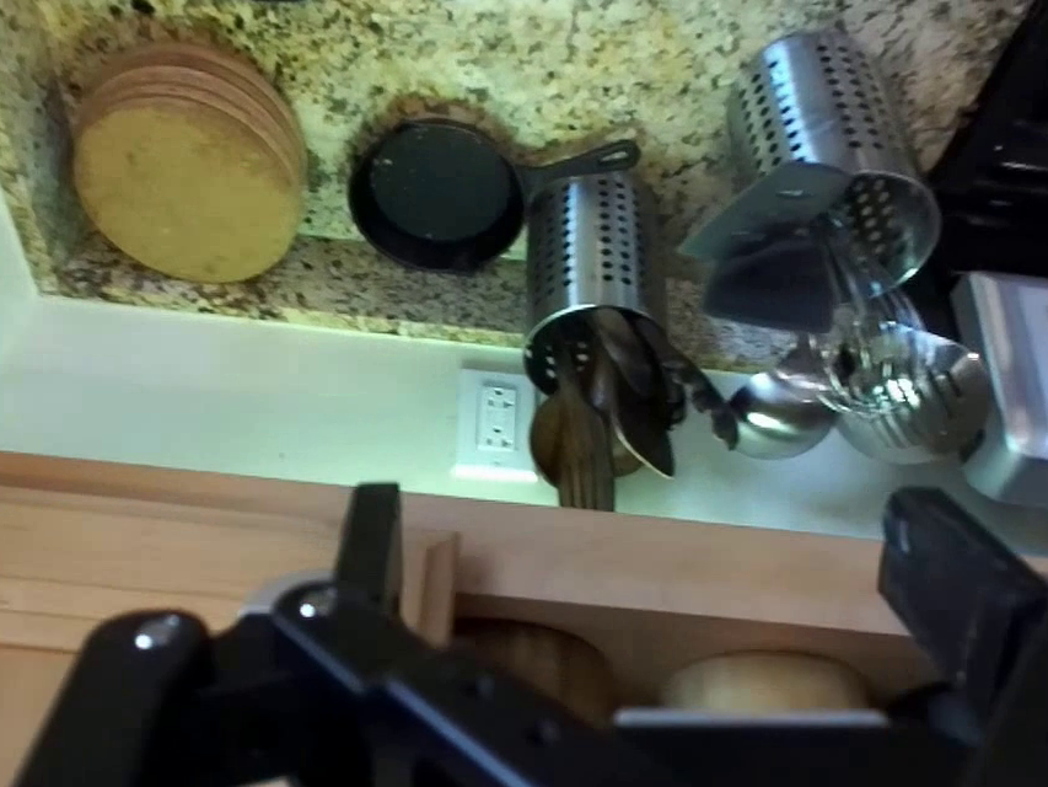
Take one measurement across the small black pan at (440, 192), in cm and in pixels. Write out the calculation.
Actual span ≈ 11.5 cm
Opposite edges: (483, 265), (497, 145)
Span in the image = √((497 - 483)² + (265 - 145)²) = 121 px
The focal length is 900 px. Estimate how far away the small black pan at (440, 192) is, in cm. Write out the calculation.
Depth = focal length × actual span / span in the image = 900 × 11.5 / 121 = 85.5 cm
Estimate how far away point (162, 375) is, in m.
0.786
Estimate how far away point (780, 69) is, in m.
0.682
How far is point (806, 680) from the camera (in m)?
0.313
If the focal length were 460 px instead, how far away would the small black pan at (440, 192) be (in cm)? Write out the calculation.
Depth = focal length × actual span / span in the image = 460 × 11.5 / 121 = 43.7 cm
